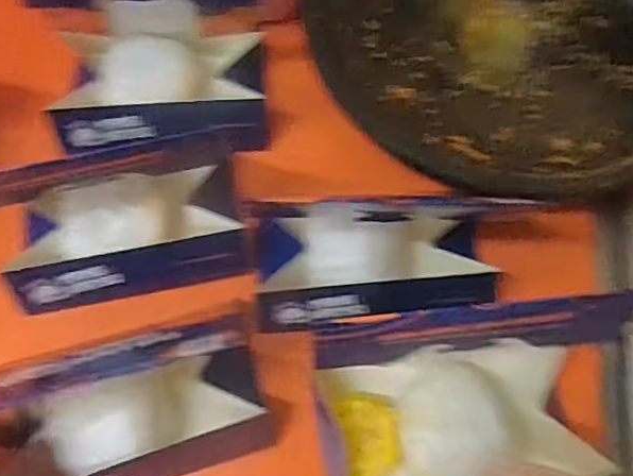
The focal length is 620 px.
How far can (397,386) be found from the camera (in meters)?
0.423

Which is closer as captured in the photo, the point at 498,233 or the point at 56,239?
the point at 56,239

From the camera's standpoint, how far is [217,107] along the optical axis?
1.648 ft

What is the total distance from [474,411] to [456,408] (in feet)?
0.037

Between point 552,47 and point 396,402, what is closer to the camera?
point 396,402

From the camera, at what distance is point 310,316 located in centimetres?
44.9

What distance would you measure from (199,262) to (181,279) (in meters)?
0.018

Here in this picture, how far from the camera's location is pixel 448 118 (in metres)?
0.496

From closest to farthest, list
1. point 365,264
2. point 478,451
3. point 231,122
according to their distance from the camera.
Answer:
1. point 478,451
2. point 365,264
3. point 231,122

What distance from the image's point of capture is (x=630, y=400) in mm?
455

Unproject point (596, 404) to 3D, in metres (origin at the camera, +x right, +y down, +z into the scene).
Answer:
(0.199, 0.118, 0.462)

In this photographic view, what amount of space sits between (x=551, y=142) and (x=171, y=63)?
306mm

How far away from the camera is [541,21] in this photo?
1.696ft

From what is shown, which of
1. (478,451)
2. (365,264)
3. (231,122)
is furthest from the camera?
(231,122)

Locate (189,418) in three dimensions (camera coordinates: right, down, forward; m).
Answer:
(-0.091, 0.128, 0.447)

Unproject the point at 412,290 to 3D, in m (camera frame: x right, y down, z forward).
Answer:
(0.070, 0.038, 0.461)

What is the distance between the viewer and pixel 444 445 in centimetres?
40.8

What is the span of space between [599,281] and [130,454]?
0.366 meters

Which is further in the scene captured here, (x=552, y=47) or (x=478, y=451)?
(x=552, y=47)

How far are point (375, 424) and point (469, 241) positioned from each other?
0.532 feet

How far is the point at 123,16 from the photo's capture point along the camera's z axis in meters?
0.466

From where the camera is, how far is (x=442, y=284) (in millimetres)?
461

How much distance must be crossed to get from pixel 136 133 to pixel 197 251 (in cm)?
11.1
